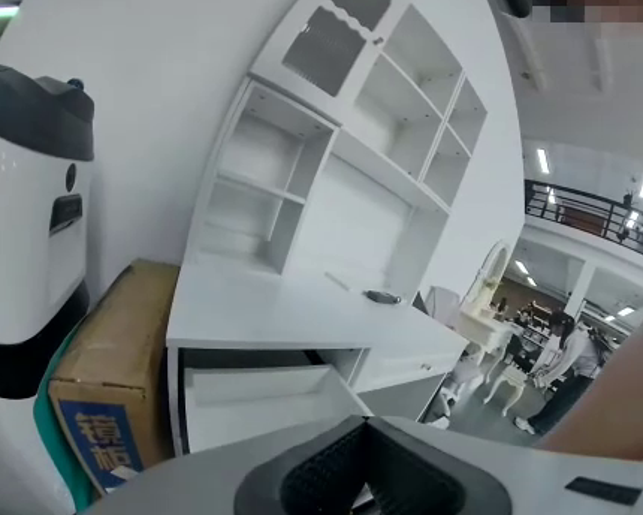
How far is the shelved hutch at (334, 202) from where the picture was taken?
About 101.9 cm from the camera.
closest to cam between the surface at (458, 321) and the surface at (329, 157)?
Going with the surface at (329, 157).
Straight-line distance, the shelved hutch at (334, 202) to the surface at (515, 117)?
About 201.8 cm, straight-line.
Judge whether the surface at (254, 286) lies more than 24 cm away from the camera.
yep
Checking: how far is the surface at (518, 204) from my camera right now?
194.0 cm, roughly.
